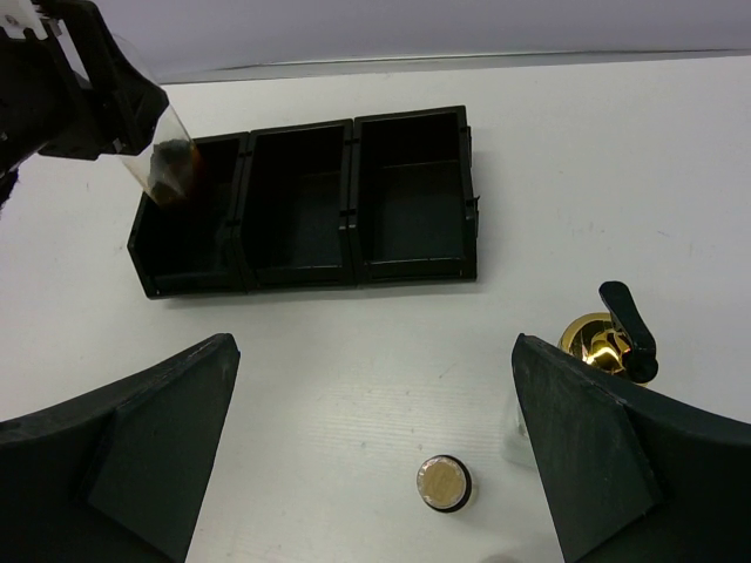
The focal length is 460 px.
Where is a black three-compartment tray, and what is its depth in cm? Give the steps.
Position in the image: (366, 199)
Endpoints: (297, 126), (306, 287)
Size in pixels = sqrt((306 - 297)**2 + (287 - 126)**2) = 161 px
Real size ~ 18.2 cm
Depth = focal length * real size / size in pixels = 460 * 18.2 / 161 = 52.0 cm
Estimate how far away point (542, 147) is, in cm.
53.4
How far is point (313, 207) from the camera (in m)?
0.56
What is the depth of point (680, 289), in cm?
43.6
